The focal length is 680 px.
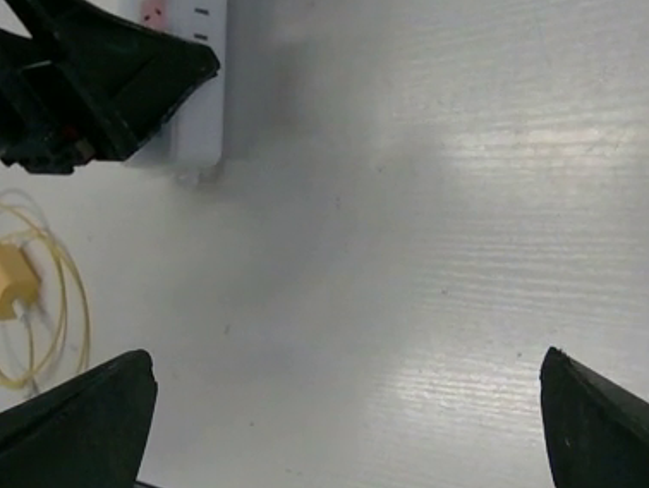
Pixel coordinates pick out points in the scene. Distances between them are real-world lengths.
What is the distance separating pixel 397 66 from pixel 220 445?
242mm

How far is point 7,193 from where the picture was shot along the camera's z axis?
55.8 centimetres

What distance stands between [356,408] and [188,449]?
0.140 m

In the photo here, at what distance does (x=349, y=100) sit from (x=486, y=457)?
18.4 cm

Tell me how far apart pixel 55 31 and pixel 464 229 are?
0.191 m

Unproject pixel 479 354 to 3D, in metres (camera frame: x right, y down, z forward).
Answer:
(0.070, 0.050, 0.296)

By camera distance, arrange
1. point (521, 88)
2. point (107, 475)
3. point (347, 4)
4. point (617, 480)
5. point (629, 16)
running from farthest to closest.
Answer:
point (347, 4) > point (521, 88) > point (629, 16) > point (107, 475) > point (617, 480)

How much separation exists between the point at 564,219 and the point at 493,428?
97 millimetres

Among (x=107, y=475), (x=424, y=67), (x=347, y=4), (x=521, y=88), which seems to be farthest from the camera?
(x=347, y=4)

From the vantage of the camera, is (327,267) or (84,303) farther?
(84,303)

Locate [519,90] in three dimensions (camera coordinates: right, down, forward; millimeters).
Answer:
(83, -65, 285)

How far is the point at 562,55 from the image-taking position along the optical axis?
27.3cm

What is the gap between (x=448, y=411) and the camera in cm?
30.6

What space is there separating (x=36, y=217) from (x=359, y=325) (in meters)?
0.312

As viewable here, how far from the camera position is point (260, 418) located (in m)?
0.383

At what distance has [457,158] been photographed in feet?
0.995

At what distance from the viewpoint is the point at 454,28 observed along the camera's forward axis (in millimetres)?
305

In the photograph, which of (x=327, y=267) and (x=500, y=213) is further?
(x=327, y=267)

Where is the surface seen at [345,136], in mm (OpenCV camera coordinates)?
(11, -54, 343)

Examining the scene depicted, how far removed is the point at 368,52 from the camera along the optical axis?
0.334 metres

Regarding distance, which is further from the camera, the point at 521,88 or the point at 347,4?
the point at 347,4

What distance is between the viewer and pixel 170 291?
43.1 cm

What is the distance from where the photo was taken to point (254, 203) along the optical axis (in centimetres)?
38.4
